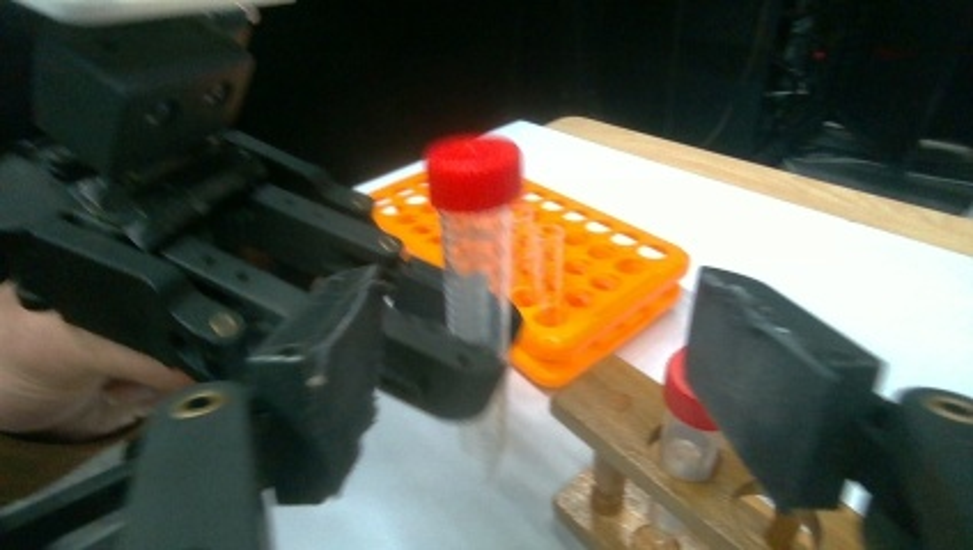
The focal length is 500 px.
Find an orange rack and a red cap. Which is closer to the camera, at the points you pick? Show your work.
Orange rack: at (623, 264), depth ~ 31.3 cm
Red cap: at (471, 163), depth ~ 10.3 cm
Compare the depths: 10.3 < 31.3
Closer to the camera: red cap
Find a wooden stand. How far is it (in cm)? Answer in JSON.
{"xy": [609, 406], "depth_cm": 17.8}
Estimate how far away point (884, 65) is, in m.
1.519
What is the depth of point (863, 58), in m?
1.649
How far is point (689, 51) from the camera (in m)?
1.426
